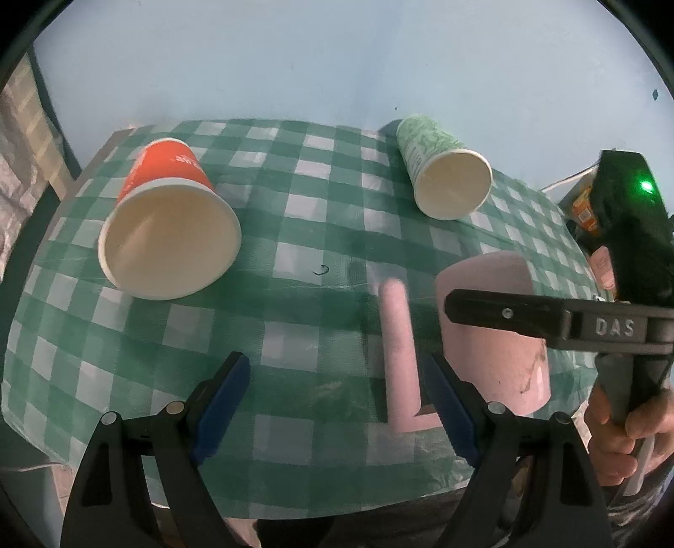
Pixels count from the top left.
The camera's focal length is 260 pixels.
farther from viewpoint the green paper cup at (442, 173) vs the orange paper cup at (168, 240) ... The green paper cup
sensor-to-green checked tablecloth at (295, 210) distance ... 21 cm
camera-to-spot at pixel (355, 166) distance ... 27 cm
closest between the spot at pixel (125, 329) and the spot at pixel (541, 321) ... The spot at pixel (541, 321)
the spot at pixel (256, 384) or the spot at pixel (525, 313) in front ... The spot at pixel (525, 313)
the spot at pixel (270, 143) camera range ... 26 cm
